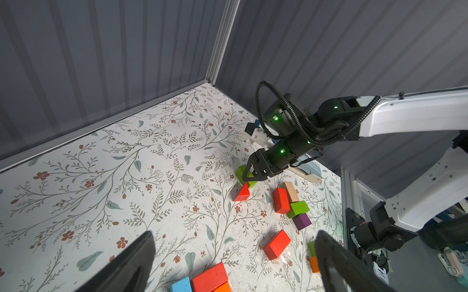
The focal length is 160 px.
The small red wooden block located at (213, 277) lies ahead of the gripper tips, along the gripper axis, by 9.4cm.
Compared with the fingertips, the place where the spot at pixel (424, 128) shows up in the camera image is higher.
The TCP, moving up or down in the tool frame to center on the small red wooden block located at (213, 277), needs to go 23.0cm down.
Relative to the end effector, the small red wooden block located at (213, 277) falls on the left.
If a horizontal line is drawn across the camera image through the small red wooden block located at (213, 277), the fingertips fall above it.
